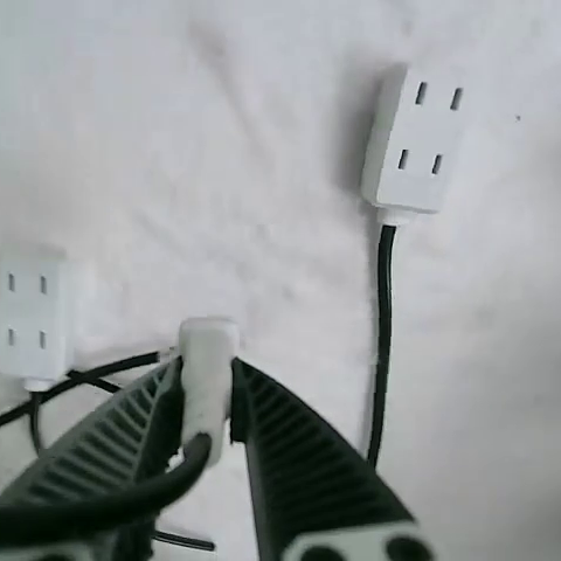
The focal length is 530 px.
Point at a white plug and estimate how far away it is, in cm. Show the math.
Position in the image: (421, 111)
Endpoints: (394, 224), (431, 73)
Apparent size = √((431 − 394)² + (224 − 73)²) = 155 px
Actual size ≈ 5.6 cm
Distance from the camera = focal length × actual size / apparent size = 530 × 5.6 / 155 = 19.1 cm
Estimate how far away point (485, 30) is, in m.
0.196
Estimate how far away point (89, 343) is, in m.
0.229
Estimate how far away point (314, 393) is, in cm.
23.4
